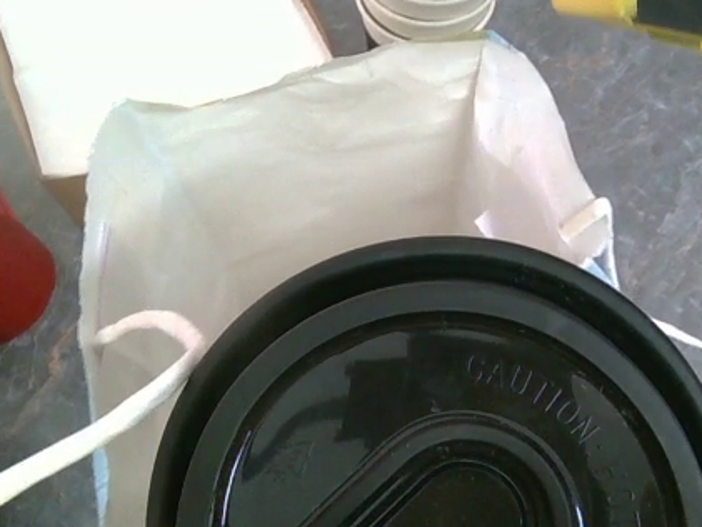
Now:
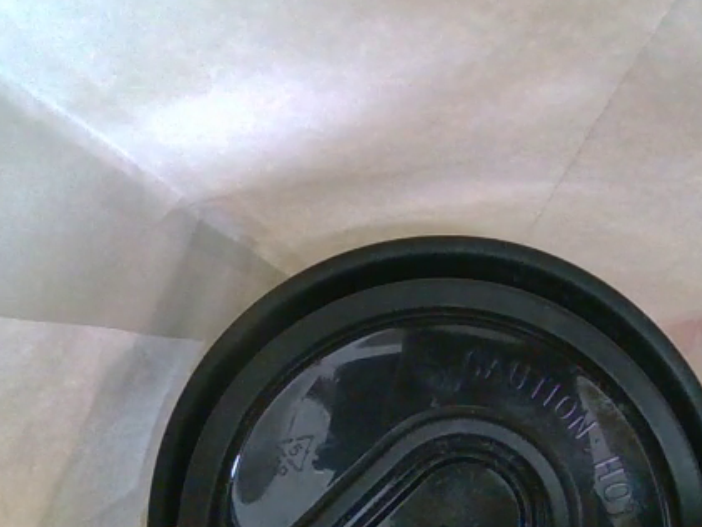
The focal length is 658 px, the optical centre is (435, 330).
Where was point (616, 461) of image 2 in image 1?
moved
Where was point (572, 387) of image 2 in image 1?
moved
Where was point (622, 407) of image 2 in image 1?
moved
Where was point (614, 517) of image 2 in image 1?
moved
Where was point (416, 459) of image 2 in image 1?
moved
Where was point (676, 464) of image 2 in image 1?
moved
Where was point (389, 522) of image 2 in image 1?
moved
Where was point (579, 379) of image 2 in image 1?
moved
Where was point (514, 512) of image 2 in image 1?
moved
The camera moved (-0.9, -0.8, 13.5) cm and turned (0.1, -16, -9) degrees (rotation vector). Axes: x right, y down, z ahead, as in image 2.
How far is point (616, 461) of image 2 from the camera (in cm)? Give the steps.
Match in image 1: it moved, so can't triangulate
Estimated depth ≈ 8.7 cm
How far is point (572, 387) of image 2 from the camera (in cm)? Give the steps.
Match in image 1: it moved, so can't triangulate
Estimated depth ≈ 8.8 cm
